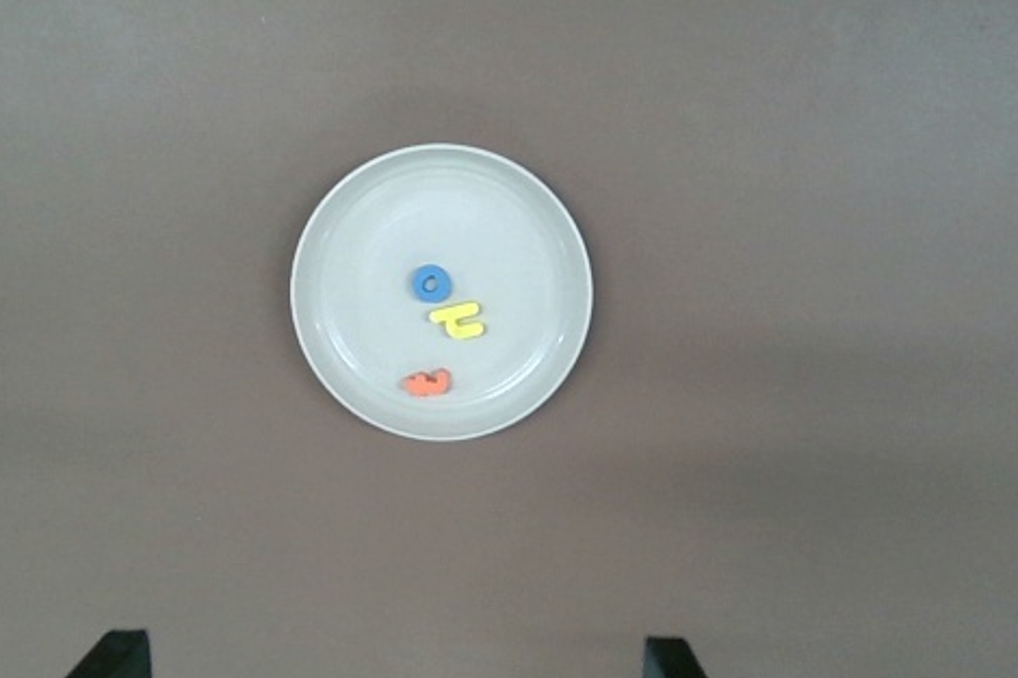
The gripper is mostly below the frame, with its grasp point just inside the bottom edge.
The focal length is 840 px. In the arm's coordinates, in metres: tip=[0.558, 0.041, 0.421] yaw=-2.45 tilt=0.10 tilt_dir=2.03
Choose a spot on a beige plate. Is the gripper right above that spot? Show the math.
Beige plate: pixel (338, 349)
Going straight down, the gripper lands at: (451, 307)
Error right in the picture ≈ -0.078 m
Error up in the picture ≈ -0.029 m
Picture right, in the arm's axes = (cos(yaw), sin(yaw)) = (cos(-2.45), sin(-2.45)) = (-0.770, -0.638)
Picture up, in the arm's axes = (-sin(yaw), cos(yaw)) = (0.638, -0.770)
Move = error right · picture right + error up · picture up = -0.078 · (-0.770, -0.638) + (-0.029) · (0.638, -0.770) = (0.042, 0.072) m
New position = tip + move = (0.558, 0.041) + (0.042, 0.072) = (0.600, 0.113) m
Length of the move = √(0.042² + 0.072²) = 0.083 m
Lined up (within 0.02 m)? 0.083 ≥ 0.02, so no
